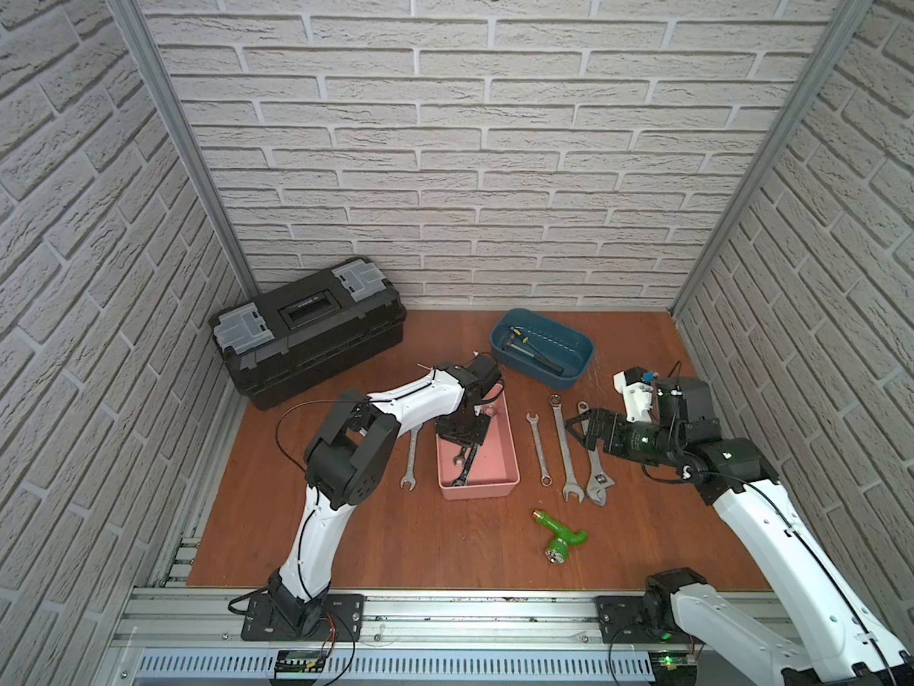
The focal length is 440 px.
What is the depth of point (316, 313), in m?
0.974
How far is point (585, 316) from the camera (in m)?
1.223
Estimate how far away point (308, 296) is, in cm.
100.7
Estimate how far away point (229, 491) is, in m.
0.903
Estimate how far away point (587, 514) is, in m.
0.877
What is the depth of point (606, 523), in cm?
86.6
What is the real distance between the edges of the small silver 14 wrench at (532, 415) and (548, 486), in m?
0.162
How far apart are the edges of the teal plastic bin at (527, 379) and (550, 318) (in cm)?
19.2
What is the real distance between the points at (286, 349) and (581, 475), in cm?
67.7
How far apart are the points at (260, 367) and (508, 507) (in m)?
0.583
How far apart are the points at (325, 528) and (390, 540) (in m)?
0.296
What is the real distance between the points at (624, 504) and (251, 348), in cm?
82.8
